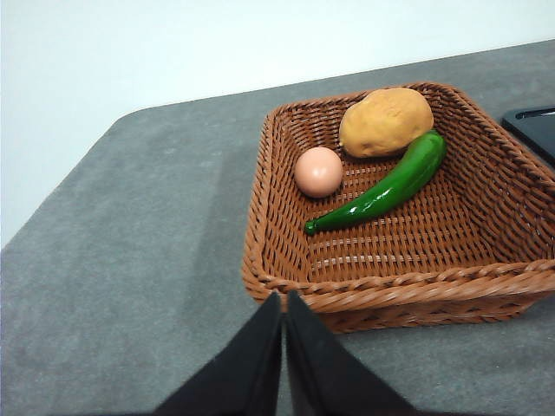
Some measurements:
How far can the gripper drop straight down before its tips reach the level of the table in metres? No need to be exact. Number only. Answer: 0.12
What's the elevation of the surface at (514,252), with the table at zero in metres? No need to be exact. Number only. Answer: 0.02
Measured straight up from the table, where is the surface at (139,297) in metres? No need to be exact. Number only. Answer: 0.00
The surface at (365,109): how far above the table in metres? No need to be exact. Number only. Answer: 0.07
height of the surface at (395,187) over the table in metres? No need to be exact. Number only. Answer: 0.03
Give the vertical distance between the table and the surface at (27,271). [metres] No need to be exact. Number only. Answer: 0.00
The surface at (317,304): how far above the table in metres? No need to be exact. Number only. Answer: 0.06
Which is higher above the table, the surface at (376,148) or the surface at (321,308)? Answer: surface at (321,308)
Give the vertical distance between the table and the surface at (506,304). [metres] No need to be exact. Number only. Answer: 0.02
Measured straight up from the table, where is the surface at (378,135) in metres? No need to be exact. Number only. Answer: 0.05
